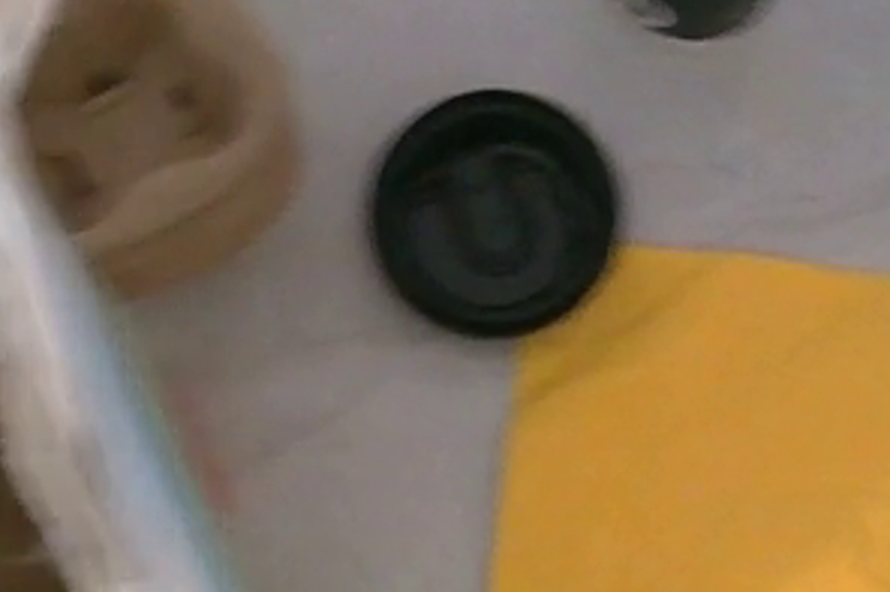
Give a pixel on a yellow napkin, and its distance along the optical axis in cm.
(807, 536), 40.1 cm
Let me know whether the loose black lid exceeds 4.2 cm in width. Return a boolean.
True
